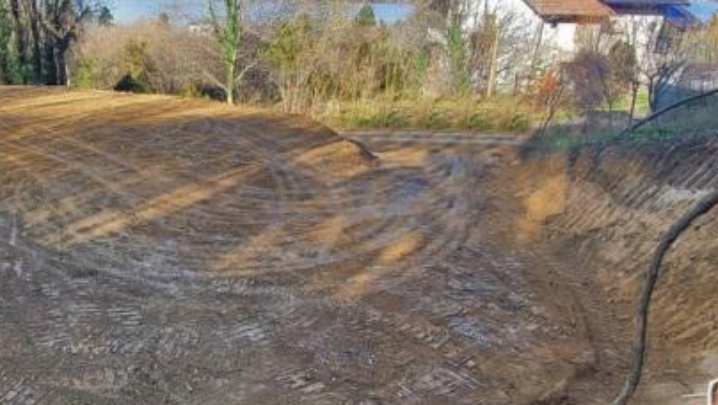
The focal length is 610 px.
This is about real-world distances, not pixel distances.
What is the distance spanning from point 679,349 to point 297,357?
10.6ft

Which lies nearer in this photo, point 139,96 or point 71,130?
point 71,130

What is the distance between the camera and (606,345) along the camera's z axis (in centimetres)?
595

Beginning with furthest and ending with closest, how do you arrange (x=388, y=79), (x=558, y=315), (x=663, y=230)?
(x=388, y=79)
(x=663, y=230)
(x=558, y=315)

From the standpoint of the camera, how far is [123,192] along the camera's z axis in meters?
8.04

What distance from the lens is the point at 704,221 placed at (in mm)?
7149

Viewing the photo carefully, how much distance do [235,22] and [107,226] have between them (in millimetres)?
10810

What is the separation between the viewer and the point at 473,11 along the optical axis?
18361 mm

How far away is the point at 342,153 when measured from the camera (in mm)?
11190

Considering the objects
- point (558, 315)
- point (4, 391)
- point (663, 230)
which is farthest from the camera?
point (663, 230)

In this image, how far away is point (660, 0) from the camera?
94.9 feet

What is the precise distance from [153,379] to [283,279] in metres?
2.17

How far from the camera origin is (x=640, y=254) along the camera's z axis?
749cm

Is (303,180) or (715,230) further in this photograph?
(303,180)

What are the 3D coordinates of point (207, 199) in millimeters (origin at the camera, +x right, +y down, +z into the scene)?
(-2144, -39, 8284)

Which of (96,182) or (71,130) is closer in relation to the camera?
(96,182)

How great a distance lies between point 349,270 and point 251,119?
6.13 metres

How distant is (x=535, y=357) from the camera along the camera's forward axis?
18.0ft

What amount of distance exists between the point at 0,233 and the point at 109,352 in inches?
114

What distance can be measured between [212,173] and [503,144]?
23.0 feet

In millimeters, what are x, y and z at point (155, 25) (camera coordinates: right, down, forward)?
(-6493, -5619, 18674)

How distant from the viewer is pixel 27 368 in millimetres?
4188

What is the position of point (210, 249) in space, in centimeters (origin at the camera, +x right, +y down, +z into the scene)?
(-172, 54, 679)
